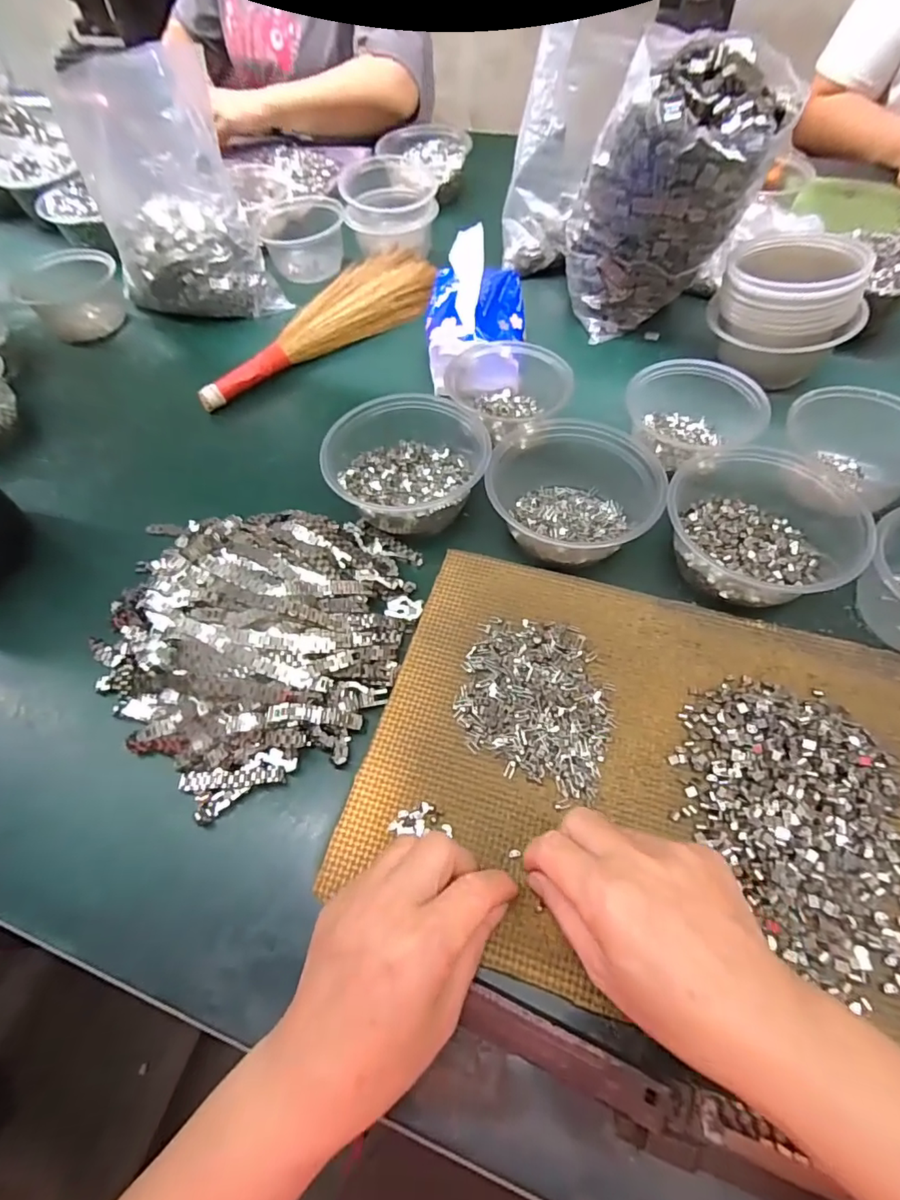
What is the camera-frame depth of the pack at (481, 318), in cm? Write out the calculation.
Edges: (480, 223), (436, 393)
True span across the view ~ 18.0 cm
Span in pixels = sqrt((480 - 436)**2 + (393 - 223)**2) = 176 px
Focal length ~ 530 px
Depth = focal length * true span / span in pixels = 530 * 18.0 / 176 = 54.2 cm
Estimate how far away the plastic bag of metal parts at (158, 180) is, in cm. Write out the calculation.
Edges: (114, 52), (215, 319)
True span across the view ~ 31.2 cm
Span in pixels = sqrt((215 - 114)**2 + (319 - 52)**2) = 285 px
Depth = focal length * true span / span in pixels = 530 * 31.2 / 285 = 58.0 cm
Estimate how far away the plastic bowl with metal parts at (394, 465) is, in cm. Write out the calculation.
Edges: (319, 458), (490, 458)
True span across the view ~ 14.6 cm
Span in pixels = 490 - 319 = 171 px
Depth = focal length * true span / span in pixels = 530 * 14.6 / 171 = 45.3 cm
